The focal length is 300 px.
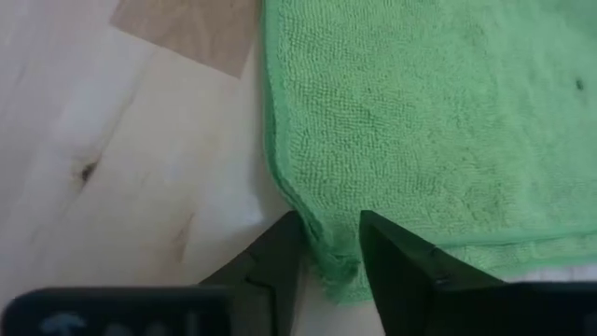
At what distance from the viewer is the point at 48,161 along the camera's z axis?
0.08 m

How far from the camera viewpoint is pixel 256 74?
0.11m

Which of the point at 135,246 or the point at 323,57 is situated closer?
the point at 135,246

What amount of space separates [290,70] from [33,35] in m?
0.08

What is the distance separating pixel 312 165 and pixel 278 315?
0.05m

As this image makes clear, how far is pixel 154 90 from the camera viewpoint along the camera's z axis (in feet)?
0.32

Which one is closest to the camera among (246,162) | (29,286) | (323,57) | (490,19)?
(29,286)

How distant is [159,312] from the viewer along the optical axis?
3.5 centimetres

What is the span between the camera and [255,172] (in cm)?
10.5

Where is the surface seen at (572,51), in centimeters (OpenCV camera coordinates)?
(19.9, -8.6, 21.8)

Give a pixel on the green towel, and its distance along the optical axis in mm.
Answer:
[429,112], 144 mm

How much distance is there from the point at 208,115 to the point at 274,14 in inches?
2.03

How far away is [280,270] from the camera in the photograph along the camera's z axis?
75mm

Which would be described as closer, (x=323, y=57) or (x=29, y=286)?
(x=29, y=286)

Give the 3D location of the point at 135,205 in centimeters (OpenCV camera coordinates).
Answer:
(-4.8, 1.0, 8.8)

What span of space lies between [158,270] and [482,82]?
7.07 inches

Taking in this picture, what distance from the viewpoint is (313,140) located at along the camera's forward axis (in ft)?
0.38

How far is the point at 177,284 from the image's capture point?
0.09 m
